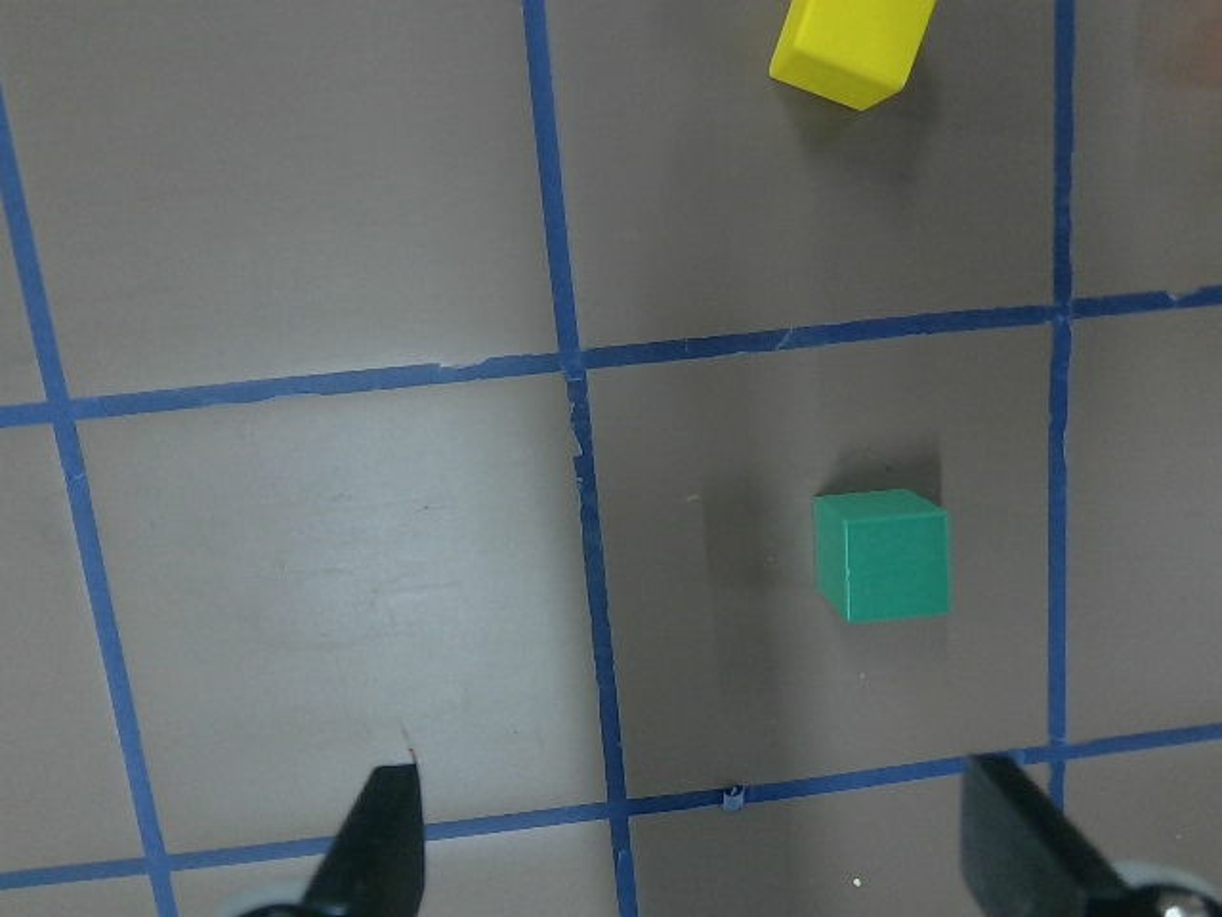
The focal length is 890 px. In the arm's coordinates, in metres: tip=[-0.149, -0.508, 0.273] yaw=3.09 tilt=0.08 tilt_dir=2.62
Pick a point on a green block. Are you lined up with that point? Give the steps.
Green block: pixel (884, 539)
Spot straight below the gripper: (604, 495)
Gap right in the picture ≈ 0.123 m
Gap up in the picture ≈ -0.017 m
Picture right, in the arm's axes = (cos(yaw), sin(yaw)) = (cos(3.09), sin(3.09)) = (-0.999, 0.052)
Picture up, in the arm's axes = (-sin(yaw), cos(yaw)) = (-0.052, -0.999)
Move = gap right · picture right + gap up · picture up = 0.123 · (-0.999, 0.052) + (-0.017) · (-0.052, -0.999) = (-0.122, 0.023) m
Goal = tip + move = (-0.149, -0.508) + (-0.122, 0.023) = (-0.271, -0.485) m
Length of the move = √((-0.122)² + 0.023²) = 0.124 m
Lined up (within 0.02 m)? 0.124 ≥ 0.02, so no
